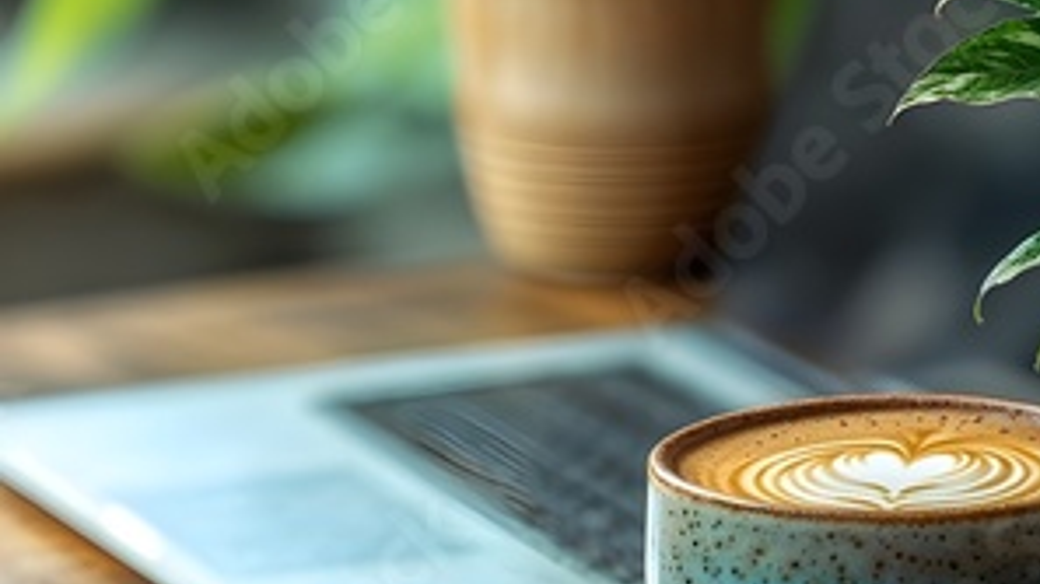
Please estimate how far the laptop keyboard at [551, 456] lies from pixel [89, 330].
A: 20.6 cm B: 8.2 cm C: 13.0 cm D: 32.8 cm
A

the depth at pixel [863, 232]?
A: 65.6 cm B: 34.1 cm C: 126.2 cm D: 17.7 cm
C

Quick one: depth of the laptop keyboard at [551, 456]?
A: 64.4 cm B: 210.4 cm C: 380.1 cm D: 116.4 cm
D

